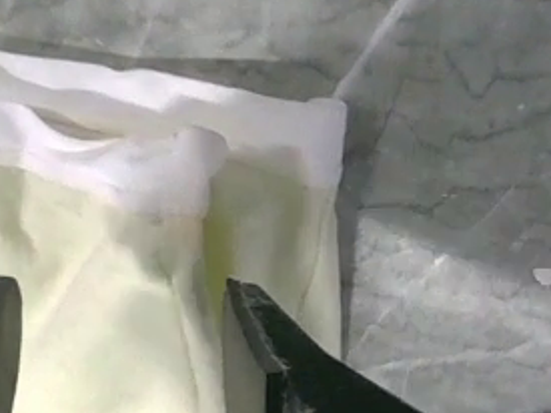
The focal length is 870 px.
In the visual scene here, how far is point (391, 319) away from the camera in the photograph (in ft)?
0.580

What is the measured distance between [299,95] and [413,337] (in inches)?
2.07

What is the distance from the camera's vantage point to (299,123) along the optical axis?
169 millimetres

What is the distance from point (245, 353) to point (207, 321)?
79 mm

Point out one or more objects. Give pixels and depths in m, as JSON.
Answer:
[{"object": "white waistband", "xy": [53, 115], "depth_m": 0.194}]

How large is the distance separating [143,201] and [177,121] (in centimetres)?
2.0

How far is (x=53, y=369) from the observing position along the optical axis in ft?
0.721

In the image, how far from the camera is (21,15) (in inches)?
7.51

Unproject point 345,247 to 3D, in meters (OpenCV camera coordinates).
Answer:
(0.013, 0.008, 0.176)

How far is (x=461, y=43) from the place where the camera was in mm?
152

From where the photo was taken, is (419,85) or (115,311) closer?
(419,85)

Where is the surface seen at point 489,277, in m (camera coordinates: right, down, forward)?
(0.038, 0.013, 0.165)

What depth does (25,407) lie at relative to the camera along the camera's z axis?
230 mm

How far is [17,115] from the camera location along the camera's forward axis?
199 mm

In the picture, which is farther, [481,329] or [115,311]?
[115,311]

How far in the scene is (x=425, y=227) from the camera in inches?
6.57

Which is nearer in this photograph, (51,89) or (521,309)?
(521,309)

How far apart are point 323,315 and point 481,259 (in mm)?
34
